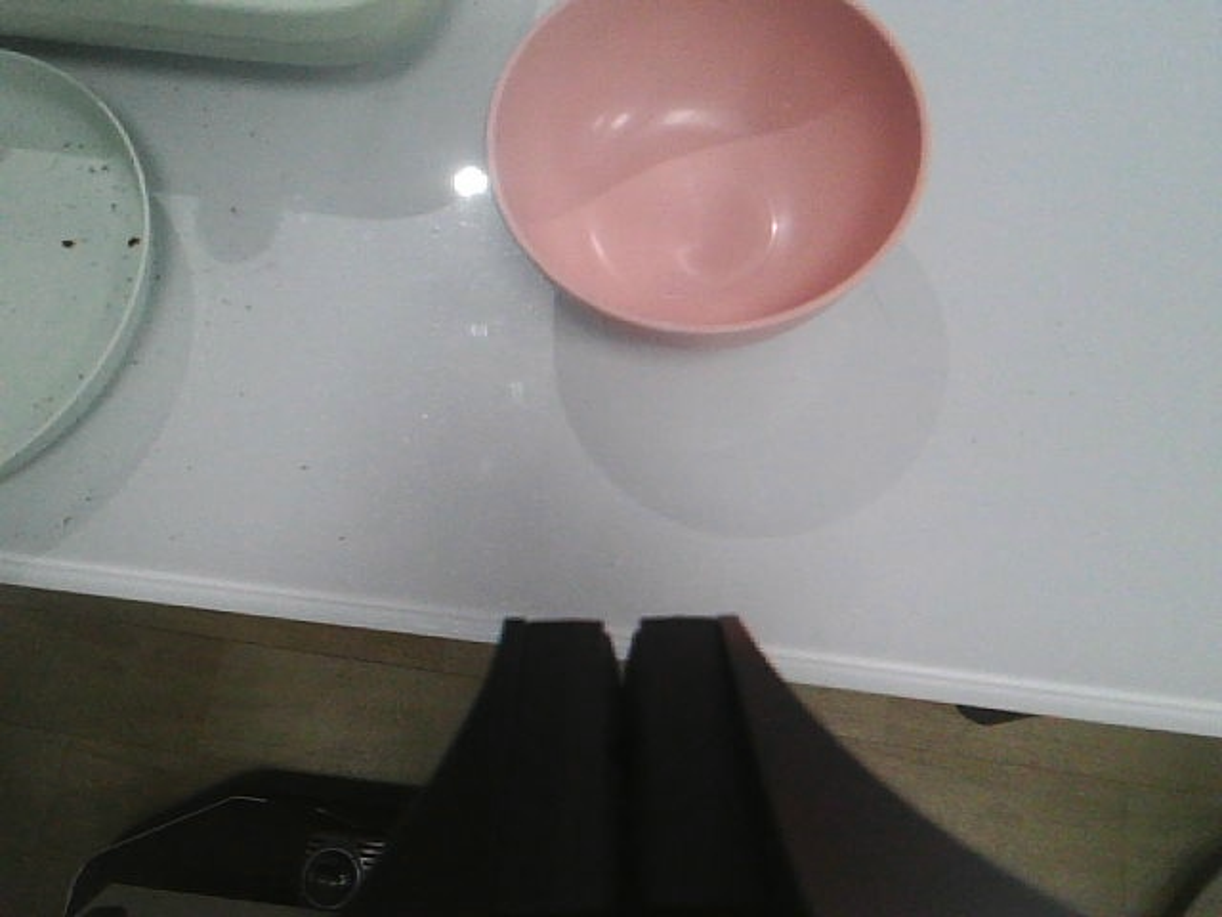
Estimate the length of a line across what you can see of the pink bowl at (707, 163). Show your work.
Physical span ≈ 13.1 cm
Opposite edges: (491, 167), (923, 167)
Span in pixels = 923 - 491 = 432 px
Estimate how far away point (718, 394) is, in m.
0.33
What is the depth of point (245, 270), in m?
0.35
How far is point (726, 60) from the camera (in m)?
0.34
